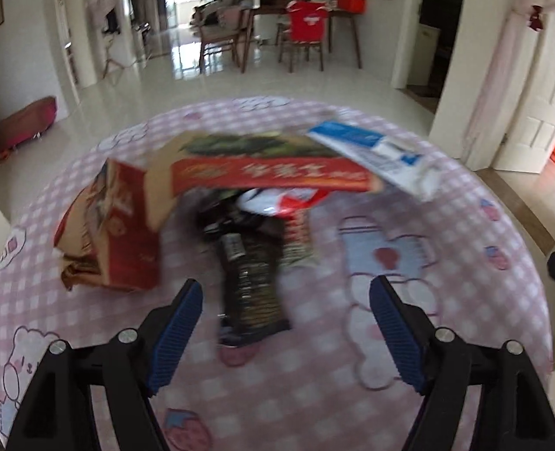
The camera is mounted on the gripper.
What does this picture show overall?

It shows a gripper's view of several packets and wrappers piled on a table with a checked, patterned cover, in a room with chairs in the background.

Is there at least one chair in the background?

Yes, there are chairs in the background.

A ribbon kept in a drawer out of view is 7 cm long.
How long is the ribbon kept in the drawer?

7 cm

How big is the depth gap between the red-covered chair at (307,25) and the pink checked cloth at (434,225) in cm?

194.1

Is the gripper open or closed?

It is open.

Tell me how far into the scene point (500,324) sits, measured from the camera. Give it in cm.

14.8

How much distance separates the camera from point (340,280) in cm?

19.0

